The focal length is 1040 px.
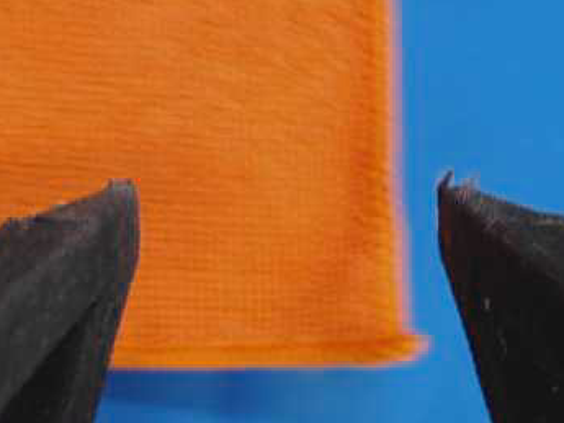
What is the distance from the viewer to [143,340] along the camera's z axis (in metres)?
0.203

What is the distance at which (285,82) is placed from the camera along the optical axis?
214 mm

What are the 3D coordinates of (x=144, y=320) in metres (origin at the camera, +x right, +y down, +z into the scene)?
(-0.027, 0.021, 0.204)

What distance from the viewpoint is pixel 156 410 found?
0.205 m

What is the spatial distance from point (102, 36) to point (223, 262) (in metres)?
0.051

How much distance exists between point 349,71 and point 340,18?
0.011 m

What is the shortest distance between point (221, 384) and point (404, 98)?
0.234 ft

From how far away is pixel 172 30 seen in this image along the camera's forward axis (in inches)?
8.23

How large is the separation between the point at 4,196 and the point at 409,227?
8.3 cm

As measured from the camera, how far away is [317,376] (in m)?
0.214

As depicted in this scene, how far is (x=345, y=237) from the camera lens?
215mm

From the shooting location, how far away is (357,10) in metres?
0.219

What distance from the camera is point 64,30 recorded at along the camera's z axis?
0.204 m

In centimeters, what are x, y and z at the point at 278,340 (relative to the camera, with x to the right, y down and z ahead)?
(-0.1, 2.6, 21.0)

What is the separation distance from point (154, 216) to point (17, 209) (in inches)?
1.05

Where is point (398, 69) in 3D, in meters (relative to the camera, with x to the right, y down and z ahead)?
(0.025, -0.030, 0.222)

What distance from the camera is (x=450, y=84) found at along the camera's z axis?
226mm

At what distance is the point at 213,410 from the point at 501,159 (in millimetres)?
82
